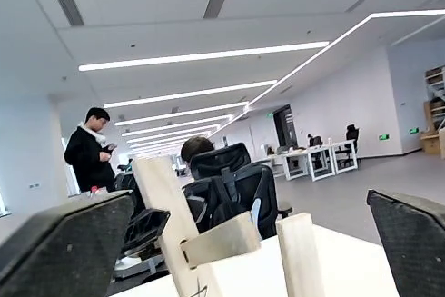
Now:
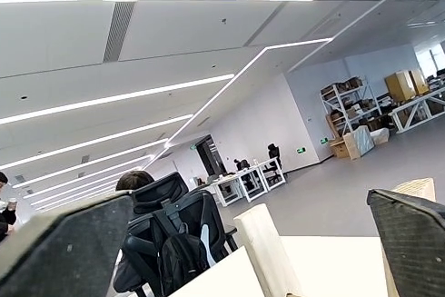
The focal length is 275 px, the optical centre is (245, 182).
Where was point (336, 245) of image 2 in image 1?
hidden
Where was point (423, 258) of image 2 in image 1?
on the gripper
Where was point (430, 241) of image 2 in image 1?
on the gripper
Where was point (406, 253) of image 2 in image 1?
on the gripper
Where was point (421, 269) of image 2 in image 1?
on the gripper
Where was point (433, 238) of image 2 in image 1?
on the gripper
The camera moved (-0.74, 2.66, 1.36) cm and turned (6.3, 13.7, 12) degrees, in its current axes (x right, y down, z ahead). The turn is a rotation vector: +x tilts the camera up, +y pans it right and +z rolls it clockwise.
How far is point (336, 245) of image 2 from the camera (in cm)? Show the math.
Match in image 1: hidden, so can't triangulate
Depth by eye ~ 68.2 cm
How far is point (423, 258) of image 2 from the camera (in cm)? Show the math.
Match in image 1: it moves with the camera, so can't triangulate
Depth by eye ~ 7.1 cm
